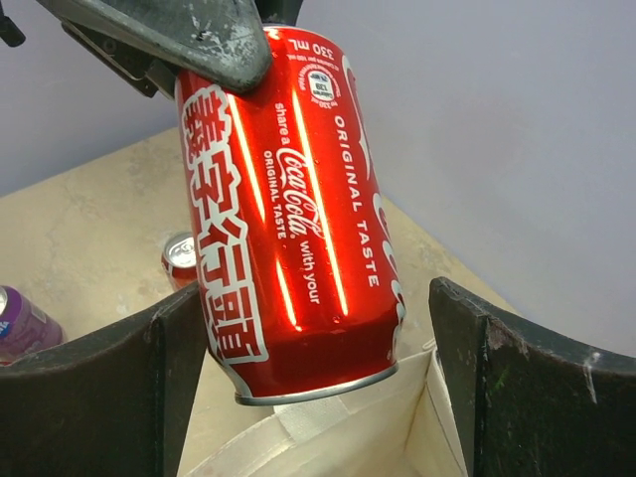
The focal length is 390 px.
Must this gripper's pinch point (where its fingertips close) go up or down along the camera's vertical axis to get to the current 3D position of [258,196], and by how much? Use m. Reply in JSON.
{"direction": "up", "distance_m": 0.029}

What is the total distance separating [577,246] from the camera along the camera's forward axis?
1.545ft

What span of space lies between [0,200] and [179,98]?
2.189ft

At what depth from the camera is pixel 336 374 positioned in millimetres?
106

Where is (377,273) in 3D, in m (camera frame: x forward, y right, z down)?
(0.112, 0.015, 0.009)

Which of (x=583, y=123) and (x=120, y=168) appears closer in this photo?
(x=583, y=123)

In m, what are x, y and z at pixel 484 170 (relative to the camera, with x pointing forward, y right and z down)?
(0.520, 0.214, -0.098)

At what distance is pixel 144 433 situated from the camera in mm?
92

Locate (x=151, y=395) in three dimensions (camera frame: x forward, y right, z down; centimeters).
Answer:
(9.6, -4.3, 3.8)

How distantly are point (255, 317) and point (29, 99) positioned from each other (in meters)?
0.672

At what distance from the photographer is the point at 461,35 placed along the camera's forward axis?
17.84 inches

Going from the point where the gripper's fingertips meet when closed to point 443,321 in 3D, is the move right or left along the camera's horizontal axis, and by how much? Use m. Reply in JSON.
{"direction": "right", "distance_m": 0.042}

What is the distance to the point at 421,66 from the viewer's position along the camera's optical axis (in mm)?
514

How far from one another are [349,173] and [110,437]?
87mm

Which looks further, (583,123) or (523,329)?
(583,123)

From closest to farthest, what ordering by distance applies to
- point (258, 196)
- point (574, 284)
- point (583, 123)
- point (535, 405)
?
point (535, 405)
point (258, 196)
point (583, 123)
point (574, 284)

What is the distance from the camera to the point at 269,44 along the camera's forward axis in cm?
11.1

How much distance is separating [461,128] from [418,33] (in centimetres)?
13.3

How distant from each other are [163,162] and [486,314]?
68.6 centimetres

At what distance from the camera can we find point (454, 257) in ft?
2.076

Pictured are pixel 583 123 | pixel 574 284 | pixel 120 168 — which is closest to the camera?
pixel 583 123

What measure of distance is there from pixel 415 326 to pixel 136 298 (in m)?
0.393

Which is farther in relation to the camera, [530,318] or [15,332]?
[530,318]

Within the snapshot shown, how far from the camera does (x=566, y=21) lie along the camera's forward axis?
370 mm

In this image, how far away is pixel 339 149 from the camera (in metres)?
0.116

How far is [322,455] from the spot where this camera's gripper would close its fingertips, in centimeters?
16.4

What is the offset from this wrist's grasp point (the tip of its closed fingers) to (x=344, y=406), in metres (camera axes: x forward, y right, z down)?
(0.091, 0.013, 0.085)
